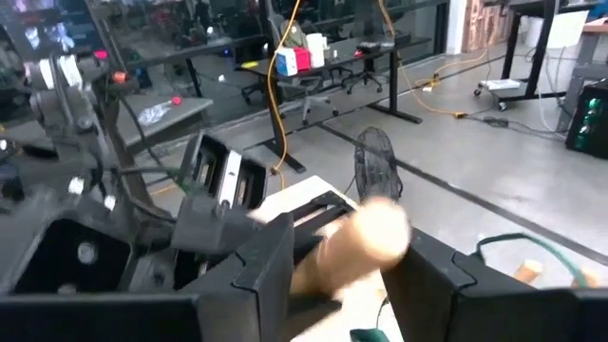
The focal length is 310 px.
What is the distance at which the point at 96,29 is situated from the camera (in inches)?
36.45

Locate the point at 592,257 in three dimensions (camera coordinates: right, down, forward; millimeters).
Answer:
(1405, 434, 1516)

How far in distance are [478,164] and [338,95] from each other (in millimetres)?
2201

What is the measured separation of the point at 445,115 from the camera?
319.0 cm

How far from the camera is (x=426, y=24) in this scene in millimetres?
4888

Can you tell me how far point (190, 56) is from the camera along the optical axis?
11.212ft

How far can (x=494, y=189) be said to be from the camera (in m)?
2.070

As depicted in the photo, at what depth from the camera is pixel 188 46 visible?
3524mm

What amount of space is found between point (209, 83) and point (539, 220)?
138.65 inches

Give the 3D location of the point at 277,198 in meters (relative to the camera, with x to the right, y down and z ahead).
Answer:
(-0.082, 0.071, 0.797)

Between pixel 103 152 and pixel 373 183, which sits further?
pixel 373 183

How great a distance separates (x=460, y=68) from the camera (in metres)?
4.446

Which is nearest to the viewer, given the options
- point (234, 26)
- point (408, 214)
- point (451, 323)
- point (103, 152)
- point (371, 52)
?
point (451, 323)

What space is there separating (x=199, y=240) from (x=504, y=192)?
7.639 feet

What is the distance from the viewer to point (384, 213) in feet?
0.274

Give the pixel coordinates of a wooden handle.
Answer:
(327, 266)

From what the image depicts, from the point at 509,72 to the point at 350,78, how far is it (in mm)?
1909

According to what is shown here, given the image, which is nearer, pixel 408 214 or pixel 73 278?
pixel 73 278
